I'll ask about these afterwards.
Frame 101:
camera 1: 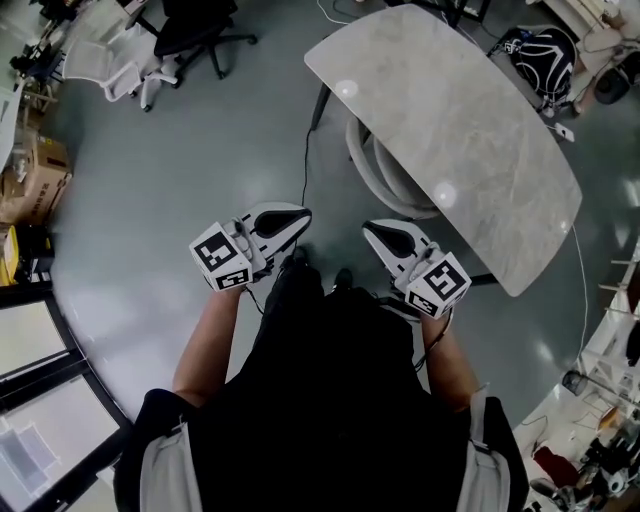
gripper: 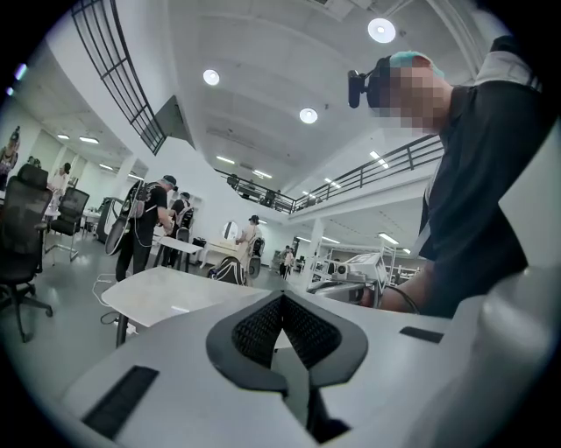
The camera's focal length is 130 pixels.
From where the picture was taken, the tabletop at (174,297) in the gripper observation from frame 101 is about 0.5 metres away.
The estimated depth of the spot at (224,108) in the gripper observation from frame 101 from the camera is 4.2 metres.
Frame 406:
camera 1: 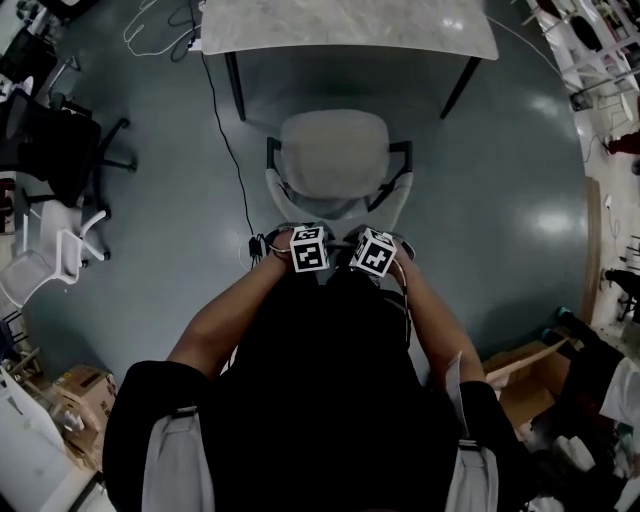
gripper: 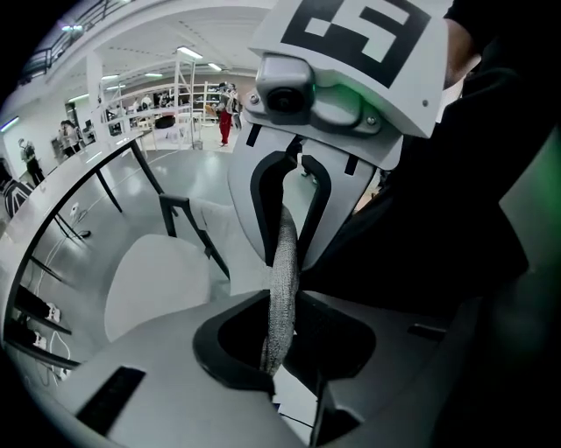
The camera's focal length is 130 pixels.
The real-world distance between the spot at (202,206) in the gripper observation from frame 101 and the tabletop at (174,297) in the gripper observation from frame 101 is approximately 3.7 metres.
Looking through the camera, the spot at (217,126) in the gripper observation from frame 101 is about 5.2 metres away.
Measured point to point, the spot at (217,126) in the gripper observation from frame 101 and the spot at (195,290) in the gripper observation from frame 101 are 7.4 metres apart.
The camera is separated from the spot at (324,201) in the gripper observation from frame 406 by 0.1 metres.
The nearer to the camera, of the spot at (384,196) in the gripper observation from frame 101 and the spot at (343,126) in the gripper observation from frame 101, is the spot at (384,196) in the gripper observation from frame 101.
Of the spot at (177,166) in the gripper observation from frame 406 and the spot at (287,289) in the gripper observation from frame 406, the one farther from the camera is the spot at (177,166) in the gripper observation from frame 406.
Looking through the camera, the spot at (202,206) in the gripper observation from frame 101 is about 3.6 metres away.
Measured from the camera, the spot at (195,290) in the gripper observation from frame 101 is 0.7 metres away.
